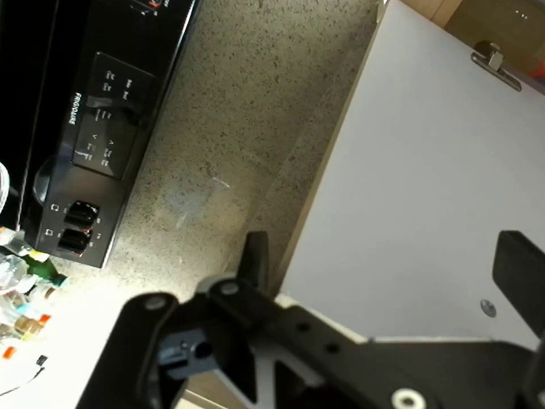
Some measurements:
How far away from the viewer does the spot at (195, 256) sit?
91.9 centimetres.
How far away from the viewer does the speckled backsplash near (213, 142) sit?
80.6 centimetres.
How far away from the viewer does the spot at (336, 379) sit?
7.5 centimetres.
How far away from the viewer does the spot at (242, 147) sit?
80.8 centimetres.
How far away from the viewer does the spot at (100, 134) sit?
70.4 centimetres.
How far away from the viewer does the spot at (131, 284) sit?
96.2 centimetres.
